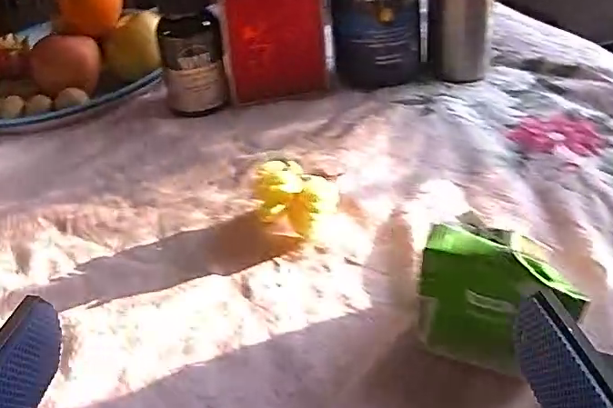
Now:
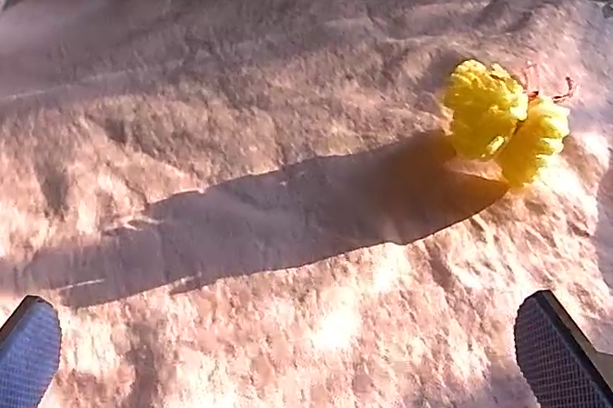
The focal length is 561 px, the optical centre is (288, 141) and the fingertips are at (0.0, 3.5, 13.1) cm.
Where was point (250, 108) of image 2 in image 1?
[144, 207]
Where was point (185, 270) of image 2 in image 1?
[95, 298]
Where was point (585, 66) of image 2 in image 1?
[389, 155]
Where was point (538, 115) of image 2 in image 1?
[306, 188]
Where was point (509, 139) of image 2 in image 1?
[288, 206]
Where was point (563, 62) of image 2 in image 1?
[370, 154]
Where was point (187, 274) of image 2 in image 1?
[96, 300]
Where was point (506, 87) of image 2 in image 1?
[285, 174]
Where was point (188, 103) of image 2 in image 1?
[106, 206]
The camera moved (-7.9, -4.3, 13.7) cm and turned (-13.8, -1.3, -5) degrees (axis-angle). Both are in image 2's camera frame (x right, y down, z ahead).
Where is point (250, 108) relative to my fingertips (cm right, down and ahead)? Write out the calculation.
Match in image 1: (144, 207)
Lens distortion: too large to triangulate
Estimated depth ≈ 27.0 cm
Right of the camera = (x − centre x) × depth ÷ focal length = (250 − 288) × 27.0 ÷ 561 = -1.8 cm
Down from the camera = (y − centre y) × depth ÷ focal length = (108 − 141) × 27.0 ÷ 561 = -1.6 cm
From the fingertips = (right, down, depth) − fingertips = (-1.8, -1.6, 27.0) − (0.0, 3.5, 13.1) = (-1.8, -5.1, 13.9) cm
Would the fingertips close on that exact spot? no
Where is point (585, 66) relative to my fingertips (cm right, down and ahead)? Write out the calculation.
Match in image 1: (389, 155)
Lens distortion: too large to triangulate
Estimated depth ≈ 29.2 cm
Right of the camera ≈ 17.3 cm
Down from the camera ≈ -4.4 cm
From the fingertips = (right, down, depth) − fingertips = (17.3, -4.4, 29.2) − (0.0, 3.5, 13.1) = (17.3, -7.9, 16.1) cm
Would the fingertips close on that exact spot? no
